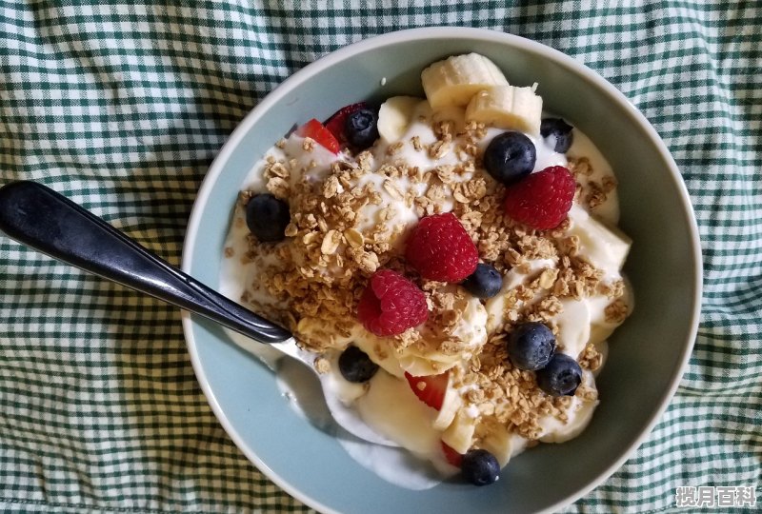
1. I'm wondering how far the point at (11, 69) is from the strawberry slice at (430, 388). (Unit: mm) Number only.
193
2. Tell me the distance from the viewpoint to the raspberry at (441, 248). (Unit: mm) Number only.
325
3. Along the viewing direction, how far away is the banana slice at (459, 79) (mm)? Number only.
336
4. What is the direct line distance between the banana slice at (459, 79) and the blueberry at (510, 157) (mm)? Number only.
32
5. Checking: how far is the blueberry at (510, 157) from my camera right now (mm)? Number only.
335
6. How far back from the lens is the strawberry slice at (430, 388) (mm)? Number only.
366
